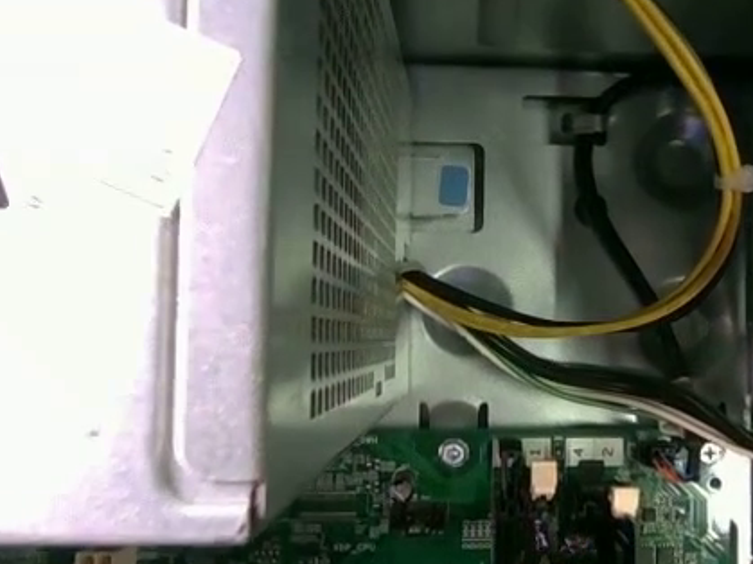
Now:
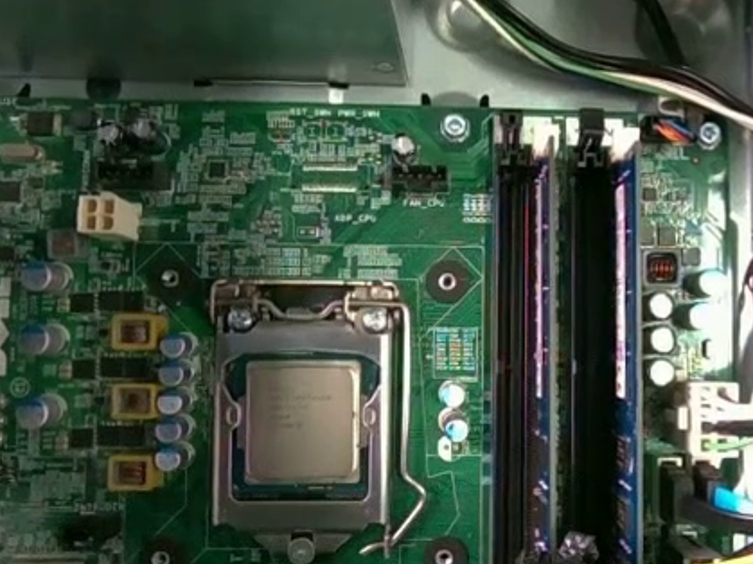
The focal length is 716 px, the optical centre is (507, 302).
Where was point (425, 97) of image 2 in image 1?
[423, 410]
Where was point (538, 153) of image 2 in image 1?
[537, 490]
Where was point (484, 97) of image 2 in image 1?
[483, 406]
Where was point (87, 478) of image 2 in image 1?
out of view
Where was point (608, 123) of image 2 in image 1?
[608, 443]
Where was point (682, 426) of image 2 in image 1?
out of view
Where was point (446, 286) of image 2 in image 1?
out of view
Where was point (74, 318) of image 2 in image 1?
out of view
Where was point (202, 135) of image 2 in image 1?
hidden
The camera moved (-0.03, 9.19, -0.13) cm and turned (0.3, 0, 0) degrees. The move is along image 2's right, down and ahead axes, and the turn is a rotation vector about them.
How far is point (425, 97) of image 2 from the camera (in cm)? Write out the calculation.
In image 1: (423, 410)
Lens distortion: small
Corrected for the turn = (423, 410) rotated by (-0.3, 0, 0) degrees = (423, 414)
Disparity in y = 414 − 97 = 317 px
Pixels from centre = 414 − 302 = 112 px
Depth = (focal length × move down − pixels from centre × move ahead) / disparity = (716 × 9.19 − 112 × (-0.13)) / 317 = (6580.04 − (-14.56)) / 317 = 6594.6 / 317 = 20.8 cm
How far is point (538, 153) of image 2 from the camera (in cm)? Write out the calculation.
In image 1: (537, 490)
Lens distortion: small
Corrected for the turn = (537, 490) rotated by (-0.3, 0, 0) degrees = (537, 494)
Disparity in y = 494 − 153 = 341 px
Pixels from centre = 494 − 302 = 192 px
Depth = (focal length × move down − pixels from centre × move ahead) / disparity = (716 × 9.19 − 192 × (-0.13)) / 341 = (6580.04 − (-24.96)) / 341 = 6605 / 341 = 19.4 cm
